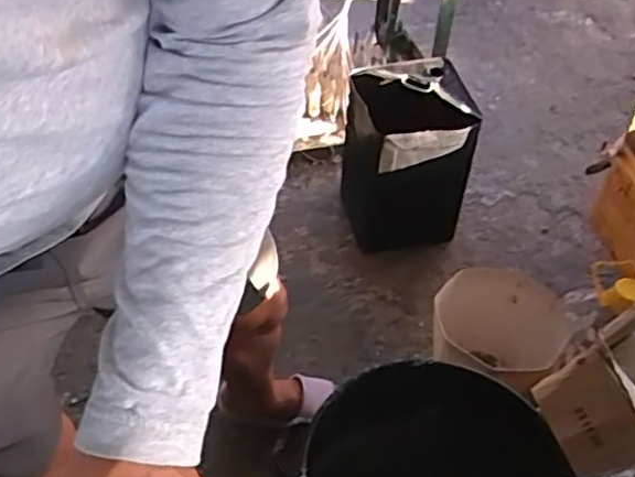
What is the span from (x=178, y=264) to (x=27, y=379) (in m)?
0.29

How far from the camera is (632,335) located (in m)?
0.93

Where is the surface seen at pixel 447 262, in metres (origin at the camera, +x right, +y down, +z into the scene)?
(0.277, 0.054, 1.464)

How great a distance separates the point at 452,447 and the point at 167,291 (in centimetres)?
65.6

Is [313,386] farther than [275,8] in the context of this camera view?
Yes

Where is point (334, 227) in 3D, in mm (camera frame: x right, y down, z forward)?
(35, -24, 1511)

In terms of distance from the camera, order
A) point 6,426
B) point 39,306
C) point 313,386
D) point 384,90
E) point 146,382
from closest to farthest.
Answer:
point 146,382 < point 39,306 < point 6,426 < point 313,386 < point 384,90

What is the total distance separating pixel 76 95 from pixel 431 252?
1219mm

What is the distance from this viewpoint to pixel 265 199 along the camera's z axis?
372 mm

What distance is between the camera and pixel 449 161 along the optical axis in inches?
57.25

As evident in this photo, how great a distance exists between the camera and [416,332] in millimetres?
1349

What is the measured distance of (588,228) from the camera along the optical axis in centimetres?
147.9

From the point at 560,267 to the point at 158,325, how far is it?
1.33 m

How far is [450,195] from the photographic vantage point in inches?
57.54

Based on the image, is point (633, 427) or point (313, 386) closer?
point (633, 427)

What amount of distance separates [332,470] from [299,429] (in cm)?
8.3

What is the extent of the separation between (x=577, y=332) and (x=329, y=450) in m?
0.46

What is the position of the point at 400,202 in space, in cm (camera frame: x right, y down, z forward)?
(18.1, -7.9, 149.2)

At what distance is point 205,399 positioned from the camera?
0.36 metres

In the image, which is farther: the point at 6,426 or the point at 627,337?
the point at 627,337

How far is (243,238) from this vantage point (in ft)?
1.19

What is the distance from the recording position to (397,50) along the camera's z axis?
168.4 centimetres

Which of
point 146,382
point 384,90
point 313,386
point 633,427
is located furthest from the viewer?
point 384,90
